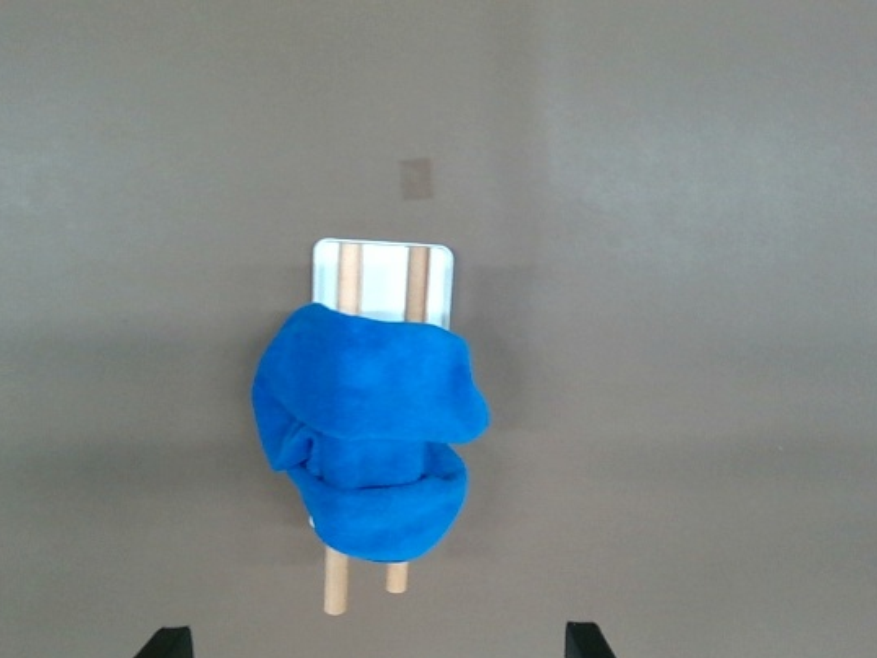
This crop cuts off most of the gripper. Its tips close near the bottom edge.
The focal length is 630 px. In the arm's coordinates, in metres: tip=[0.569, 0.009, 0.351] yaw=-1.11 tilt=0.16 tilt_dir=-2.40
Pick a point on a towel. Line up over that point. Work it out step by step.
Towel: pixel (361, 399)
Going straight down, the gripper lands at: (389, 413)
Offset right in the picture ≈ -0.016 m
Offset up in the picture ≈ 0.010 m
Picture right, in the arm's axes = (cos(yaw), sin(yaw)) = (cos(-1.11), sin(-1.11)) = (0.445, -0.896)
Picture up, in the arm's axes = (-sin(yaw), cos(yaw)) = (0.896, 0.445)
Move = offset right × picture right + offset up × picture up = -0.016 × (0.445, -0.896) + 0.010 × (0.896, 0.445) = (0.002, 0.019) m
Target = tip + move = (0.569, 0.009) + (0.002, 0.019) = (0.571, 0.028) m
Length of the move = √(0.002² + 0.019²) = 0.019 m
Lined up before moving (within 0.02 m)? 0.019 < 0.02, so yes
